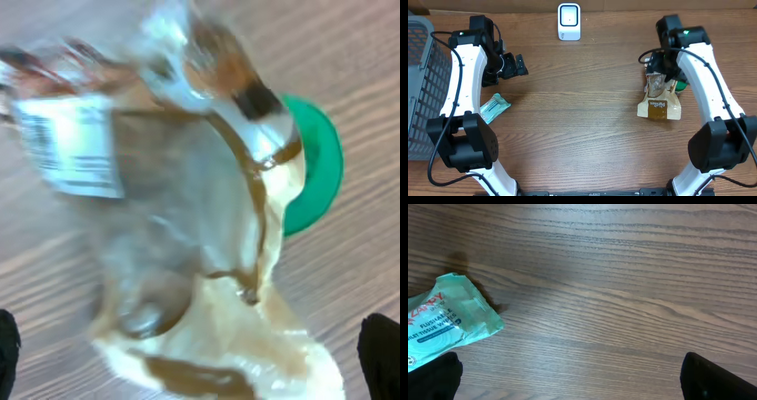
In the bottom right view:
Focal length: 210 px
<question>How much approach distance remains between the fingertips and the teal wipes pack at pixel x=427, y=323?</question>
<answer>about 83 mm</answer>
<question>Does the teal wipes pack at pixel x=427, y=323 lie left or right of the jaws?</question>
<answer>left</answer>
